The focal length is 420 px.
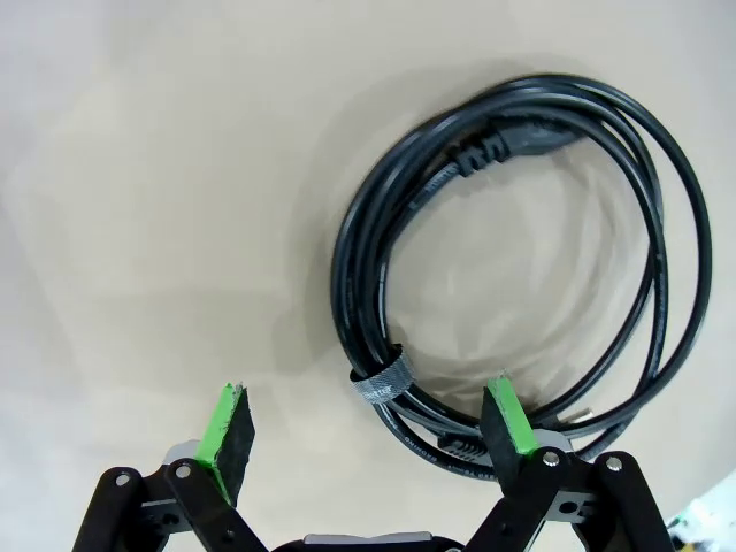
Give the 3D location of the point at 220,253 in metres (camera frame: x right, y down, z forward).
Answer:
(-0.051, -0.010, 0.140)

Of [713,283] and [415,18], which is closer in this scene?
[415,18]

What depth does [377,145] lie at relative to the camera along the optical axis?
0.442ft

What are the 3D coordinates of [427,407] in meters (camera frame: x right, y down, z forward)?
(0.023, 0.048, 0.155)

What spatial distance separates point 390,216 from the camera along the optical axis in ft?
0.435

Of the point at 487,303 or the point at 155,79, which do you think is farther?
the point at 487,303

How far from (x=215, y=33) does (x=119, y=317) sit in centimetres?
11.0

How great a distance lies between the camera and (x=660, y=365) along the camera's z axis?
189 mm

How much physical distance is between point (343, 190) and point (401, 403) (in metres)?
0.081

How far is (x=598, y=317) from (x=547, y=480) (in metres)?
0.110

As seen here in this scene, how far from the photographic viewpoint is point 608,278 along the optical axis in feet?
0.540

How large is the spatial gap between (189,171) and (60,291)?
0.245ft

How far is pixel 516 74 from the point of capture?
0.430 ft

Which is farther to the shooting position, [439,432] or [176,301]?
[439,432]

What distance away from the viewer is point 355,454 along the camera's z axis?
17.7 cm

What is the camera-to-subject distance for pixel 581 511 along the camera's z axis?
0.288ft

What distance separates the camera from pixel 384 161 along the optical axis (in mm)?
126

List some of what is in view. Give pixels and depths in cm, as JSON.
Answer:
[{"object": "grey strap", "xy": [380, 381], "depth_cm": 14.3}]
